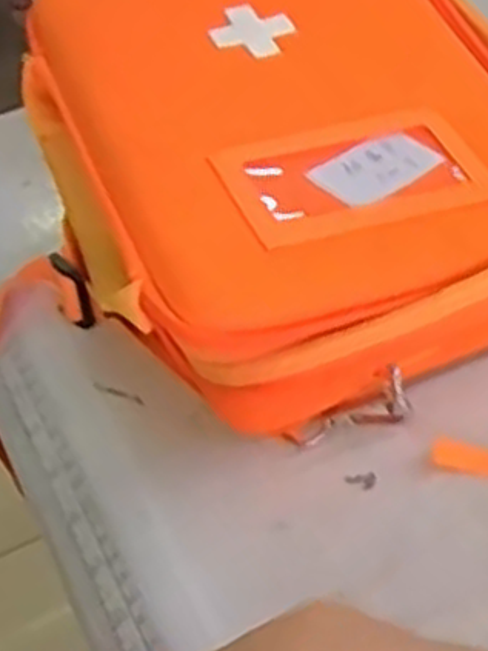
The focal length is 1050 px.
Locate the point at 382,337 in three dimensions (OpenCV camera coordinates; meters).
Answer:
(0.050, 0.005, 0.374)

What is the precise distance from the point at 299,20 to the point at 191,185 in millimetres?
130

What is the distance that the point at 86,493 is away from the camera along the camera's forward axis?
42.5 centimetres

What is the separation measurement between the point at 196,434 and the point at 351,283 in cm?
9.5

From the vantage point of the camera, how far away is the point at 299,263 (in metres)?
0.39

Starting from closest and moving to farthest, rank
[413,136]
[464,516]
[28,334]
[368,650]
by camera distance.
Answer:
[368,650]
[464,516]
[413,136]
[28,334]

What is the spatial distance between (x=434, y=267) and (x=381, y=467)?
7.9cm

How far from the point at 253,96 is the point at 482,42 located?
0.350ft

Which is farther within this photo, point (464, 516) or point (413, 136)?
point (413, 136)

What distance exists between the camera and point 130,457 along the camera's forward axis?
0.43m

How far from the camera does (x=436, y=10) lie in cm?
47.9

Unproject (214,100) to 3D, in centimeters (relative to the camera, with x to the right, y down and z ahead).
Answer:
(-1.2, -9.4, 45.0)

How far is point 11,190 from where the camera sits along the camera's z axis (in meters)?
0.54

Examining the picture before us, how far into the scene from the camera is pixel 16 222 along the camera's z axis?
1.746 feet

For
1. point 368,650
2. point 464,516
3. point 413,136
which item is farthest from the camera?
point 413,136

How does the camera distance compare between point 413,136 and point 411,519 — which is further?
point 413,136

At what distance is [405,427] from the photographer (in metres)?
0.40

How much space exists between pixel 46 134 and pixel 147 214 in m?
0.12

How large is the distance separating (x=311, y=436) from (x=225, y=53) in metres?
0.19

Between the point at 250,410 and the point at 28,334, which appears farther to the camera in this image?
the point at 28,334

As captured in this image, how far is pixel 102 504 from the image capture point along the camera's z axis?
420mm

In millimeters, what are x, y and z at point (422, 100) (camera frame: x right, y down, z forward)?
(77, -96, 450)

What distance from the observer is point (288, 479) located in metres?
0.40
